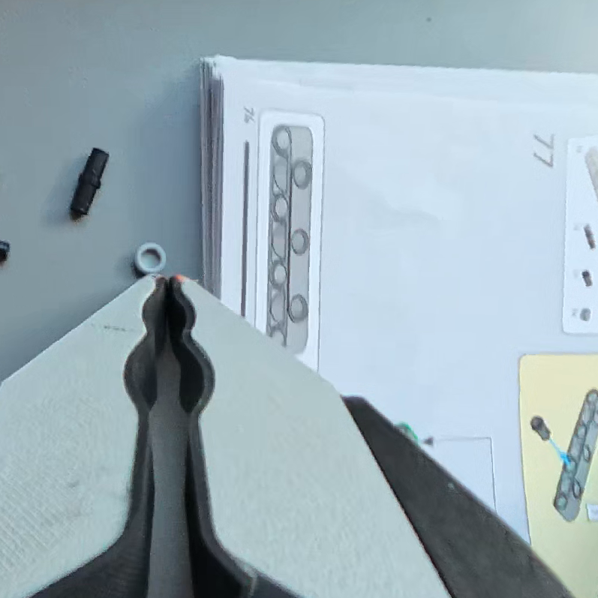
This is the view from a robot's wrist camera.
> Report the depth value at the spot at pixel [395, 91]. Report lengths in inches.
From the viewpoint of this photo, the spot at pixel [395, 91] is 6.7in away.
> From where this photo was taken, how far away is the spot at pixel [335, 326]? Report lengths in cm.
Along the camera's viewing axis, the spot at pixel [335, 326] is 16.0cm out.
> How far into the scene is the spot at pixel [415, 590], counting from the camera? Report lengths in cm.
Measured from the camera, the spot at pixel [415, 590] is 6.9cm away.
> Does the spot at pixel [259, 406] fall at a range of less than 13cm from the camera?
Yes.
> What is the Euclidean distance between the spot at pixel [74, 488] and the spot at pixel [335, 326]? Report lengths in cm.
The 3D distance between the spot at pixel [74, 488] and the spot at pixel [335, 326] comes to 9.6cm.
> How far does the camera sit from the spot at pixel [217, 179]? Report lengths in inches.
From the lens, the spot at pixel [217, 179] is about 5.9in away.
